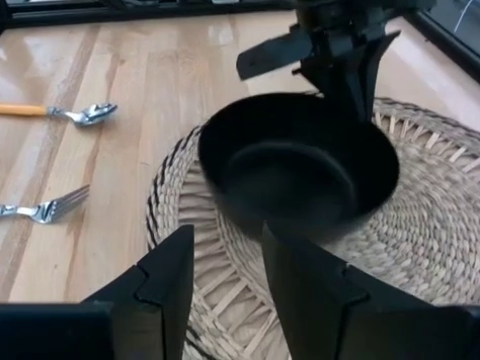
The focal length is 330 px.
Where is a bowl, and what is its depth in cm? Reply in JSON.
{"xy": [301, 163], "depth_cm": 31.1}
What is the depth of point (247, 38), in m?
0.54
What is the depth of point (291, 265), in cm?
8.0
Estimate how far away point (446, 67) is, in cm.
46.0
